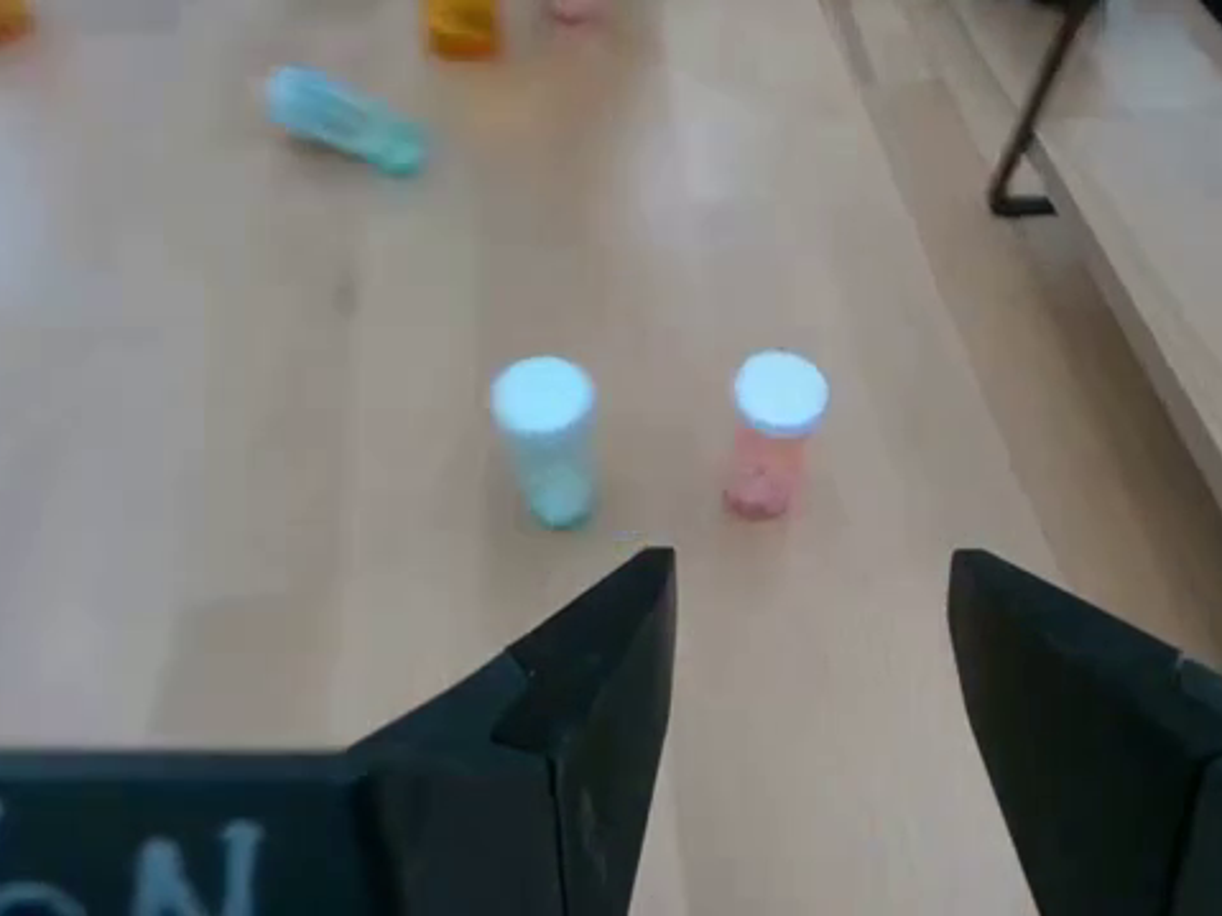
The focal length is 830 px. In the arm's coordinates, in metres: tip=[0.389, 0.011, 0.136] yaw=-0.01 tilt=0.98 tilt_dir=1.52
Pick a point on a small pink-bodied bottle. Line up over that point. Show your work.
Small pink-bodied bottle: at (781, 391)
Where the gripper would land: (740, 829)
Gap right in the picture ≈ 0.008 m
Gap up in the picture ≈ 0.103 m
Picture right, in the arm's axes = (cos(yaw), sin(yaw)) = (cos(-0.01), sin(-0.01)) = (1.000, -0.010)
Picture up, in the arm's axes = (-sin(yaw), cos(yaw)) = (0.010, 1.000)
Move = gap right × picture right + gap up × picture up = 0.008 × (1.000, -0.010) + 0.103 × (0.010, 1.000) = (0.009, 0.103) m
New position = tip + move = (0.389, 0.011) + (0.009, 0.103) = (0.398, 0.114) m
Length of the move = √(0.009² + 0.103²) = 0.103 m
Lined up already (within 0.02 m)? 0.103 ≥ 0.02, so no
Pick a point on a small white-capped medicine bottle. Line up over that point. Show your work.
Small white-capped medicine bottle: at (544, 399)
Where the gripper would land: (740, 829)
Gap right in the picture ≈ -0.058 m
Gap up in the picture ≈ 0.096 m
Picture right, in the arm's axes = (cos(yaw), sin(yaw)) = (cos(-0.01), sin(-0.01)) = (1.000, -0.010)
Picture up, in the arm's axes = (-sin(yaw), cos(yaw)) = (0.010, 1.000)
Move = gap right × picture right + gap up × picture up = -0.058 × (1.000, -0.010) + 0.096 × (0.010, 1.000) = (-0.057, 0.097) m
New position = tip + move = (0.389, 0.011) + (-0.057, 0.097) = (0.332, 0.108) m
Length of the move = √((-0.057)² + 0.097²) = 0.113 m
Lined up already (within 0.02 m)? 0.113 ≥ 0.02, so no
